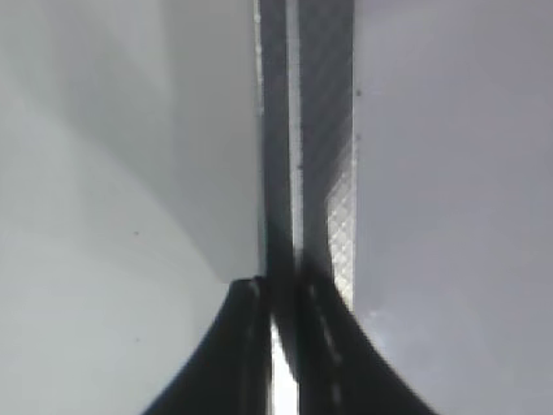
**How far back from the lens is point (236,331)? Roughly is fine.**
approx. 0.10 metres

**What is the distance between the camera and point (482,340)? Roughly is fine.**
approx. 0.15 metres

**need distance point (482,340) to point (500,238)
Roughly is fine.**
approx. 0.03 metres

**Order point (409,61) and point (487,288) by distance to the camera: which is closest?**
point (409,61)

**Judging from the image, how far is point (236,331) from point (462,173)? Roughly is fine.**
approx. 0.06 metres

